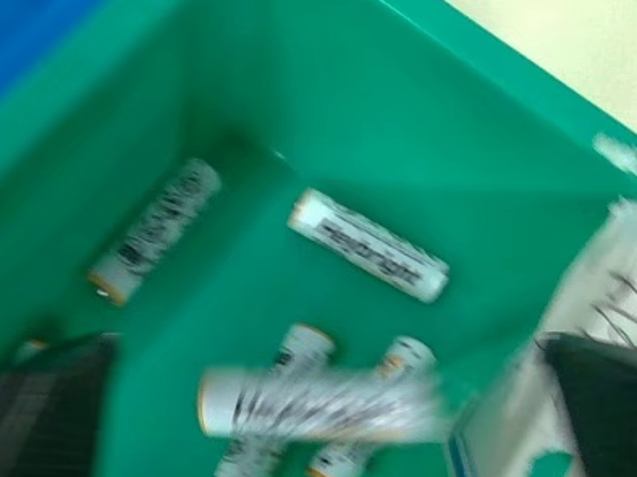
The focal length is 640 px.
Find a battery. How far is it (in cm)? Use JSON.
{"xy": [377, 251], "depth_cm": 19.9}
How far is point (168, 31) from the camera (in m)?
0.14
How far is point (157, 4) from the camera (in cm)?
13.1
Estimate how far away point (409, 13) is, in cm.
13.9
